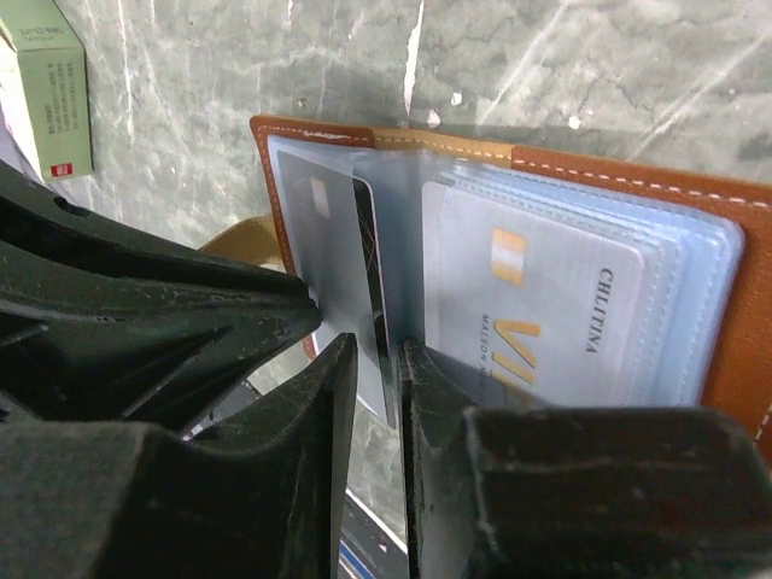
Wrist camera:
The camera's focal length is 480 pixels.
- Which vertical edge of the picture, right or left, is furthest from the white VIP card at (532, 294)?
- Left
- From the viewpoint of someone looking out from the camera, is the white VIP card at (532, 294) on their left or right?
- Right
